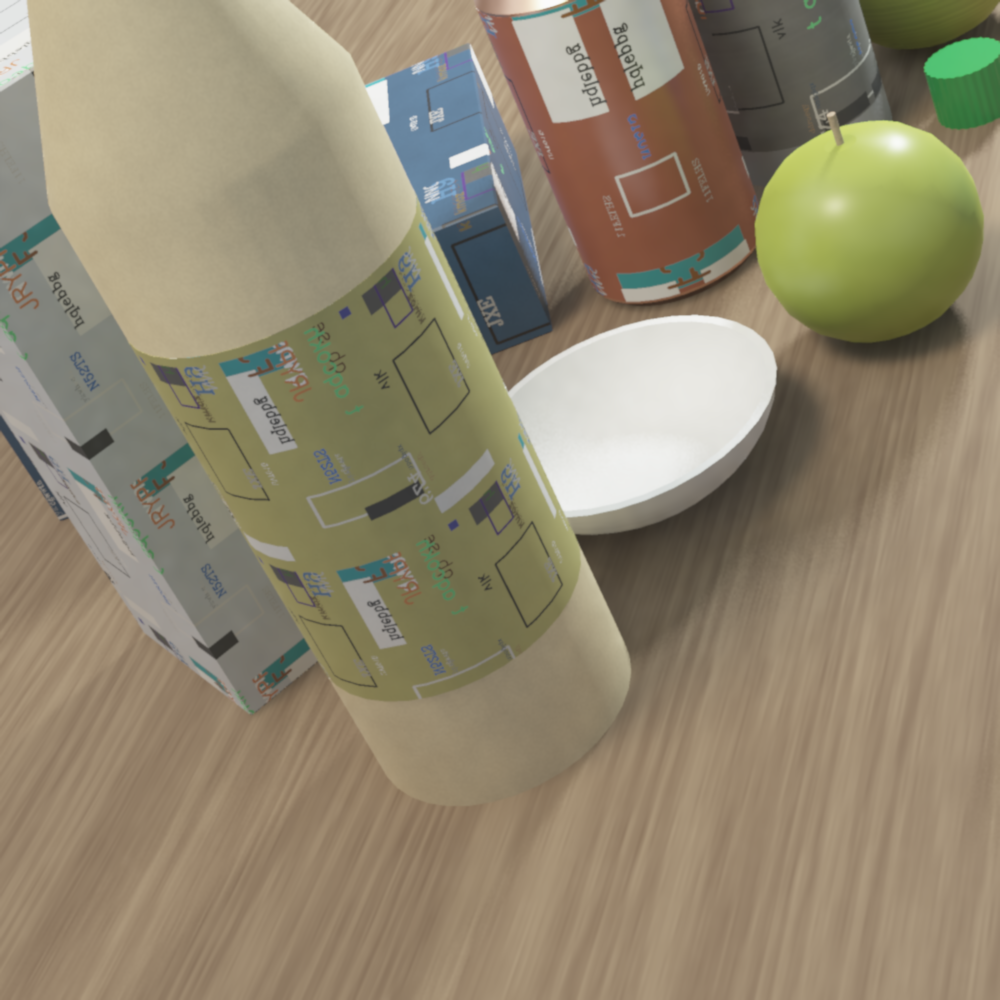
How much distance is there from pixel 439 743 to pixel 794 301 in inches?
7.30

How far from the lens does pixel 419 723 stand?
0.480 meters

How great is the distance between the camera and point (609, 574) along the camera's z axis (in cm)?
55.2

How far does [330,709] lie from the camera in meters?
0.552

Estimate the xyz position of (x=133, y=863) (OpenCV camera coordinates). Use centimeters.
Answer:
(-10.4, 10.3, 53.2)

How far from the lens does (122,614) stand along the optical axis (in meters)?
0.638

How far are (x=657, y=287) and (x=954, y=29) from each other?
0.554 feet

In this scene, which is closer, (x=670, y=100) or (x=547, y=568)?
(x=547, y=568)

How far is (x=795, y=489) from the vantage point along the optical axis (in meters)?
0.550

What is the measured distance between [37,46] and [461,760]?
0.206 m

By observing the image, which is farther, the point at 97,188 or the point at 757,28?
the point at 757,28

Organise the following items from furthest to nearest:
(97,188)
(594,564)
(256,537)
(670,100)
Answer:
(670,100) → (594,564) → (256,537) → (97,188)

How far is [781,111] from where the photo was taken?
675 millimetres

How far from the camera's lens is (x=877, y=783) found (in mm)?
449

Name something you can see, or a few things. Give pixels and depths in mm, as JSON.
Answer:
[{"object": "cap", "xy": [965, 83], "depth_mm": 665}]

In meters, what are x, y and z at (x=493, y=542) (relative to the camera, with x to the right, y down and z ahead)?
(-0.002, 0.010, 0.458)

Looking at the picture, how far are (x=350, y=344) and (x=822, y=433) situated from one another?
19.8cm

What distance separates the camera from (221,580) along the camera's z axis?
0.544m
